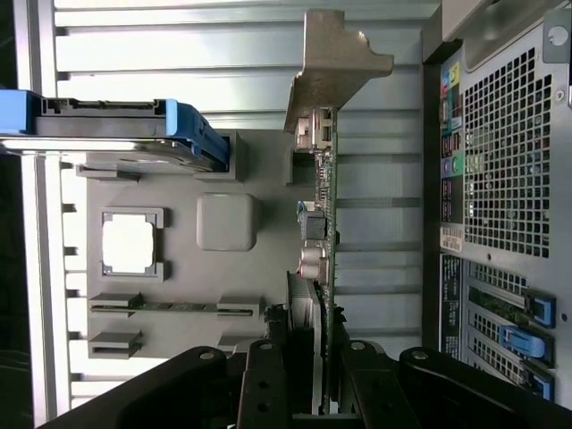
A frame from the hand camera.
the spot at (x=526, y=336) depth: 0.182m
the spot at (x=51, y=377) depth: 0.327m
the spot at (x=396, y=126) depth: 0.309m
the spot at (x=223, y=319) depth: 0.291m
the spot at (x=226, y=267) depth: 0.312m
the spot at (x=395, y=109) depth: 0.308m
